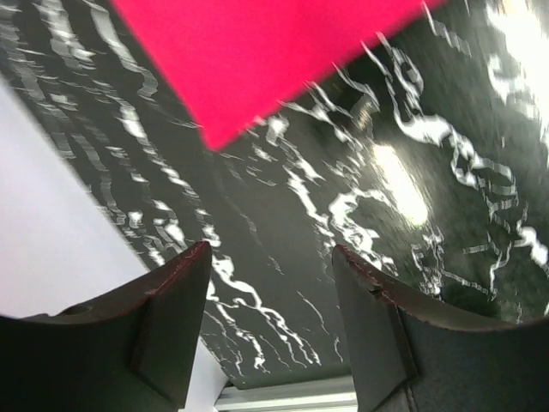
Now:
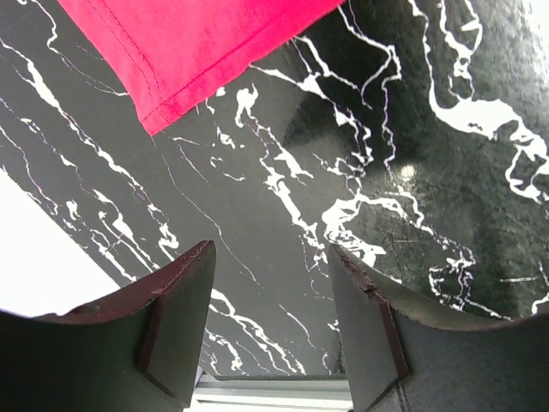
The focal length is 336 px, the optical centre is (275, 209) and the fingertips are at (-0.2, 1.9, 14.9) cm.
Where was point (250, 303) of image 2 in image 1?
[274, 293]
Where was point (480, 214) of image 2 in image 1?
[441, 199]
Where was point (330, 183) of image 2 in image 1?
[337, 183]
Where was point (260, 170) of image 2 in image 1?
[287, 177]
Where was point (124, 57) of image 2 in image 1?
[199, 100]
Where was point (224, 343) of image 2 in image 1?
[249, 339]
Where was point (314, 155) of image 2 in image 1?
[325, 163]
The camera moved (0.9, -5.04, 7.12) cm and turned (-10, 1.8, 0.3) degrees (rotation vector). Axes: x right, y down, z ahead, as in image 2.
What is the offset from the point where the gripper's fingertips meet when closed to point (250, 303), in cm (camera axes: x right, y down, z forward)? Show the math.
In image 1: (274, 293)
Lens distortion: small
With the camera's turn undone = (274, 293) rotated by (10, -1.8, -0.3) degrees = (264, 233)
Shift in y = 233 - 303 = -70 px
Pixels from centre = 233 - 209 = 24 px
Depth = (focal length · move down - pixels from centre · move ahead) / shift = (336 · (-5.04) - 24 · 7.12) / (-70) = (-1693.44 - 170.88) / (-70) = -1864.32 / (-70) = 26.6 cm
Right of the camera = (x - centre x) · depth / focal length = (250 - 275) · 26.6 / 336 = -2.0 cm
Down from the camera = (y - centre y) · depth / focal length = (303 - 209) · 26.6 / 336 = 7.4 cm
From the fingertips = (right, down, depth) - fingertips = (-2.0, 7.4, 26.6) - (-0.2, 1.9, 14.9) = (-1.8, 5.5, 11.7) cm
Is that point where the fingertips would close? no
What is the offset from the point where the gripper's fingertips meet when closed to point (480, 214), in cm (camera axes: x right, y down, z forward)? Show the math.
In image 1: (441, 199)
Lens distortion: small
With the camera's turn undone = (441, 199) rotated by (10, -1.8, -0.3) degrees = (431, 139)
Shift in y = 139 - 214 = -75 px
Pixels from centre = 139 - 209 = -70 px
Depth = (focal length · move down - pixels from centre · move ahead) / shift = (336 · (-5.04) - (-70) · 7.12) / (-75) = (-1693.44 - (-498.4)) / (-75) = -1195.04 / (-75) = 15.9 cm
Right of the camera = (x - centre x) · depth / focal length = (480 - 275) · 15.9 / 336 = 9.7 cm
Down from the camera = (y - centre y) · depth / focal length = (214 - 209) · 15.9 / 336 = 0.2 cm
From the fingertips = (right, down, depth) - fingertips = (9.7, 0.2, 15.9) - (-0.2, 1.9, 14.9) = (9.9, -1.7, 1.0) cm
Is that point where the fingertips would close? no
